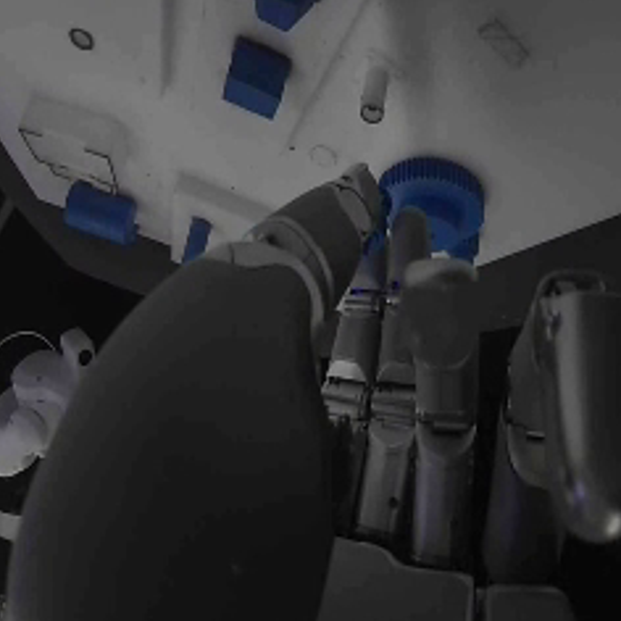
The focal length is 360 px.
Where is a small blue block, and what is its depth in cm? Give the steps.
Position in the image: (259, 74)
Edge pixels: (245, 108), (265, 48)
Apparent size = √((265 − 245)² + (108 − 48)²) = 63 px
True size ≈ 2.0 cm
Depth = focal length × true size ÷ apparent size = 360 × 2.0 ÷ 63 = 11.4 cm
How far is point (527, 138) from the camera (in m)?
0.123
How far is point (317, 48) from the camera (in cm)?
11.3
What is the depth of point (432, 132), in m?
0.143
